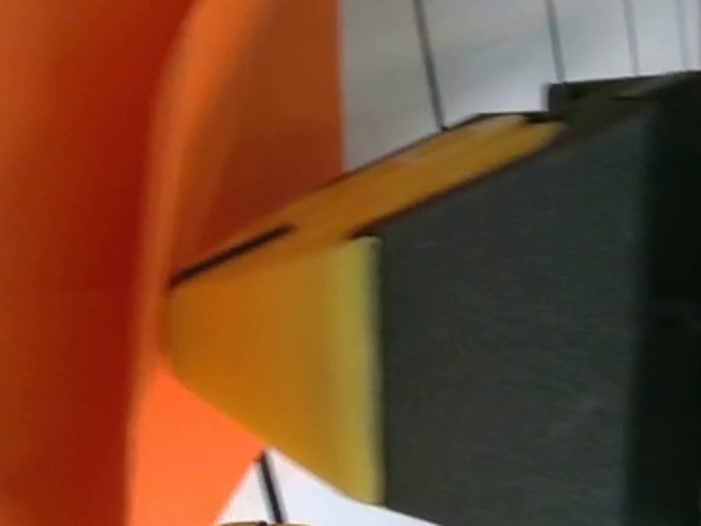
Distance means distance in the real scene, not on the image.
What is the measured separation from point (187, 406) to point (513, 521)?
0.194 ft

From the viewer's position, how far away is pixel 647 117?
0.307 feet

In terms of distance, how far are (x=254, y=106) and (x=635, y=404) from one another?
0.094m

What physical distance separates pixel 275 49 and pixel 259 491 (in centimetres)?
9.3

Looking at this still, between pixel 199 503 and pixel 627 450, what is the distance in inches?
2.98

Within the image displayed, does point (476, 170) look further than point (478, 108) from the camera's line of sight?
No

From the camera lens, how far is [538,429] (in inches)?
3.87

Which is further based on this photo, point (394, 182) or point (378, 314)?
point (394, 182)

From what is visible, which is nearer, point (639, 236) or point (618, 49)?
point (639, 236)

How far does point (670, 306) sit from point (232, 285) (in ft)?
0.187

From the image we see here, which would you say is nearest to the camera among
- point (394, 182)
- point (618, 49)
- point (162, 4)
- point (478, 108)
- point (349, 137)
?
point (394, 182)

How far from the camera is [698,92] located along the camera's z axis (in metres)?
0.101

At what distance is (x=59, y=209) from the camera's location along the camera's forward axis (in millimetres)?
119

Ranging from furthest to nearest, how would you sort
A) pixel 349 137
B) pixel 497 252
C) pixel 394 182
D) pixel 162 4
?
1. pixel 349 137
2. pixel 162 4
3. pixel 394 182
4. pixel 497 252

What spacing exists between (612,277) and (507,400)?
0.019 m

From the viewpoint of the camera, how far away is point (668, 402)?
0.105 meters

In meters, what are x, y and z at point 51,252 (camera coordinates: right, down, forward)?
(-0.047, -0.002, 0.117)

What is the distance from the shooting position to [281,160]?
0.537 ft

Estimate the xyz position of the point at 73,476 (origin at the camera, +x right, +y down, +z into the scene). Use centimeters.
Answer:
(-4.4, 3.4, 11.8)

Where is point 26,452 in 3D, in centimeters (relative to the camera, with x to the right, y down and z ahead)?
(-4.9, 2.9, 11.1)

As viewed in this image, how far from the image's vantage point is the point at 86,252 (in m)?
0.123

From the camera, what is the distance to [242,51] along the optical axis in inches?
6.06

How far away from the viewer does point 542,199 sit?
9.3 centimetres
